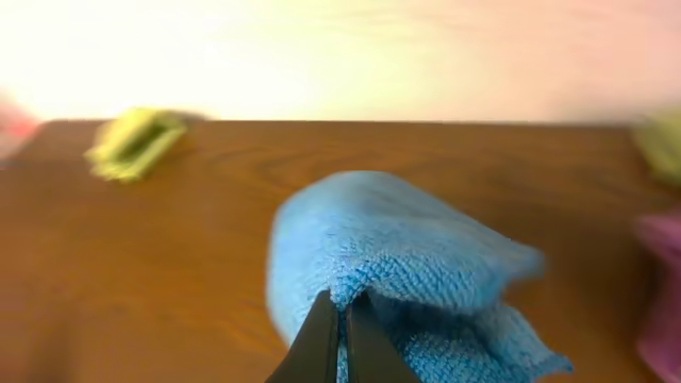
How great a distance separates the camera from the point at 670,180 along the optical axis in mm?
350

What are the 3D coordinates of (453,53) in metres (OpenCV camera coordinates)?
(0.139, -0.162, 0.409)

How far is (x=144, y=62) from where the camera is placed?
24.14 inches

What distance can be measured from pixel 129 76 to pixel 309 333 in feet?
2.461

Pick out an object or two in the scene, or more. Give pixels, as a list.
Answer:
- cloth [404, 255]

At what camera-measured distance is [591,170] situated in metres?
0.380

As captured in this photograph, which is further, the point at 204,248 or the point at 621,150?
the point at 204,248

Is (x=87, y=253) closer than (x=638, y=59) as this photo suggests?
No

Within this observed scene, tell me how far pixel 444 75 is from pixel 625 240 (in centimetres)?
26.3

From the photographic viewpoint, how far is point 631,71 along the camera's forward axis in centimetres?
35.8

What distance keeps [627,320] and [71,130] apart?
41.48 inches

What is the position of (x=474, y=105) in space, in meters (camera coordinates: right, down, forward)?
(0.180, -0.111, 0.454)

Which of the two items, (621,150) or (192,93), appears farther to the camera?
(192,93)

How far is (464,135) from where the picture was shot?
0.461 m

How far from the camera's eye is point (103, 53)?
632 millimetres

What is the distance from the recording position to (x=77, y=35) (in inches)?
24.33

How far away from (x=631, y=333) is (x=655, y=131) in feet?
0.723

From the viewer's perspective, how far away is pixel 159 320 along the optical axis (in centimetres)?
43.4
